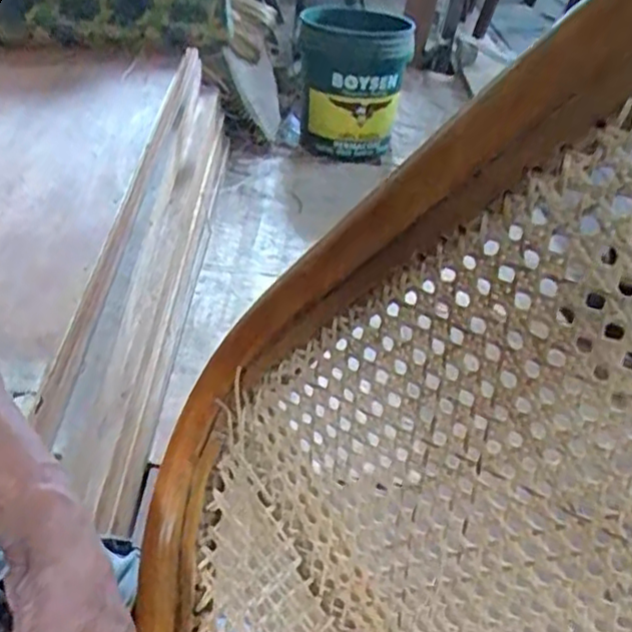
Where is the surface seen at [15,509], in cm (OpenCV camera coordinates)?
(-16.1, 10.4, 35.8)

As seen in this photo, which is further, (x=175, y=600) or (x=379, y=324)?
(x=175, y=600)

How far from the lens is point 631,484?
0.874 feet

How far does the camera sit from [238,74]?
175.5 cm

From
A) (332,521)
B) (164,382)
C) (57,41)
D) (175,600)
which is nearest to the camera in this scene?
(332,521)

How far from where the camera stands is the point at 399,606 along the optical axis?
0.368 m

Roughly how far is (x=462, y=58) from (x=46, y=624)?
103.99 inches

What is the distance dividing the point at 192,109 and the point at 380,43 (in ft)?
1.614

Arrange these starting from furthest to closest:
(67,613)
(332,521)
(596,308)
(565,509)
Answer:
(332,521)
(67,613)
(565,509)
(596,308)

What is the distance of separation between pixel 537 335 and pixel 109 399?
24.58 inches

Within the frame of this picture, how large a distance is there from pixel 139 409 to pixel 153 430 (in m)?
0.081

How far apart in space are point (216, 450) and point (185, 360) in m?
0.721

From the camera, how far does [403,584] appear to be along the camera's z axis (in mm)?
362

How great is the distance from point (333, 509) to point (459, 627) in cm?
9.0

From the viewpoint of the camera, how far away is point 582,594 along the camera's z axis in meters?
0.297

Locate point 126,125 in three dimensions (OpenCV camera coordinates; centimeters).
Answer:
(-29.9, -30.1, 106.3)

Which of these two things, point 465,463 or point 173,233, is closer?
point 465,463

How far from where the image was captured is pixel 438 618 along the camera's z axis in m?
0.354

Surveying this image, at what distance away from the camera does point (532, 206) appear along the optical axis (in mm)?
260

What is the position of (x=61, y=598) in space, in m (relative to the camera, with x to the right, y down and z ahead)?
(-0.124, 0.138, 0.325)

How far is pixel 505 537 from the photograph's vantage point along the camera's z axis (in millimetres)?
314

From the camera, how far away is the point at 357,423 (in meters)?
0.357

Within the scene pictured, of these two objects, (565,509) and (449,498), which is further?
(449,498)
